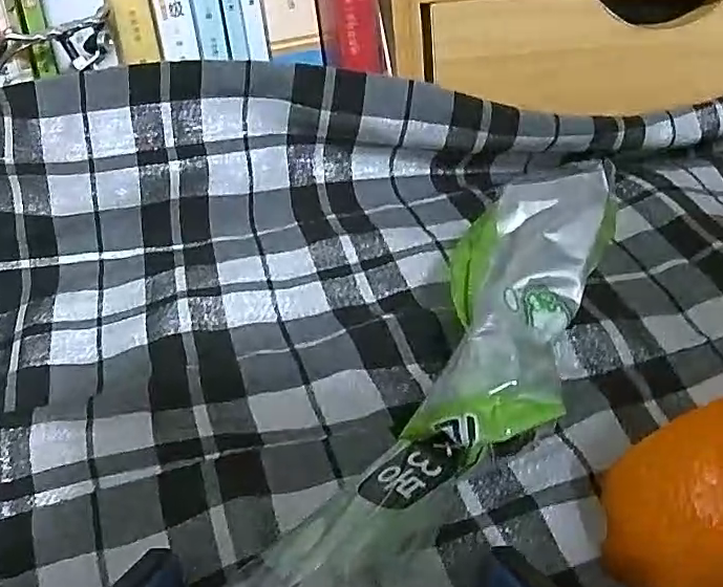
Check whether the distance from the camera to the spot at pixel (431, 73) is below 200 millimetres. no
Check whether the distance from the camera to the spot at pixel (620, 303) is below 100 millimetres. no
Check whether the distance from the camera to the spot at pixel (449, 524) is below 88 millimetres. no
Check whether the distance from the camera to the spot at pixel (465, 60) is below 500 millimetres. yes
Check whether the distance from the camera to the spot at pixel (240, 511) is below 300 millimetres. yes
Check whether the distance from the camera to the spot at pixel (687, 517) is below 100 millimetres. no
